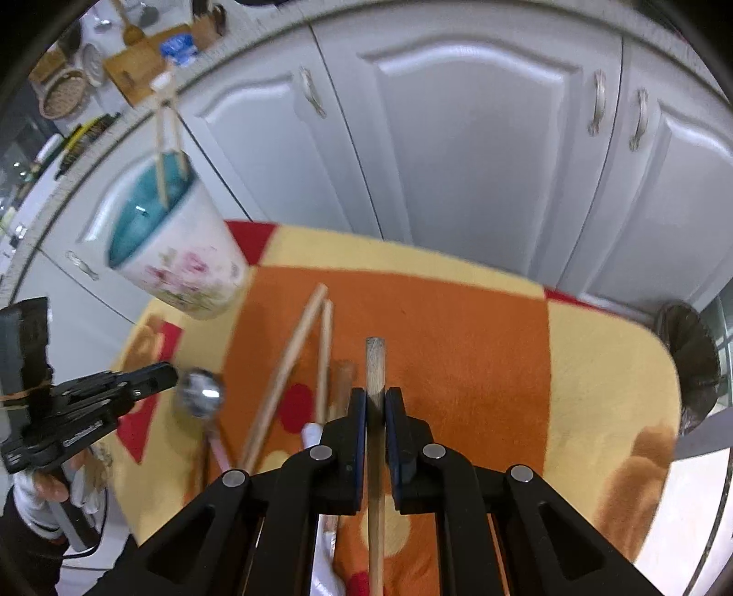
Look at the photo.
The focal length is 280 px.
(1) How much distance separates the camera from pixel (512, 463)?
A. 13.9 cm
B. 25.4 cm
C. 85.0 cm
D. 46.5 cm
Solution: A
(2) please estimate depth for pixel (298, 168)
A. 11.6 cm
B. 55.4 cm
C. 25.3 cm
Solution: B
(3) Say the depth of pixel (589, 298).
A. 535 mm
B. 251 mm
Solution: A
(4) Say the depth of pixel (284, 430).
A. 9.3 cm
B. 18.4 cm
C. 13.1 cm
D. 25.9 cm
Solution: B
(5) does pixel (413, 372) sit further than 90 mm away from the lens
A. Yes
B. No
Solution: A
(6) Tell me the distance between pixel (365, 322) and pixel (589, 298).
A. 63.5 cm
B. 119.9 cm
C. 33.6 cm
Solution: A
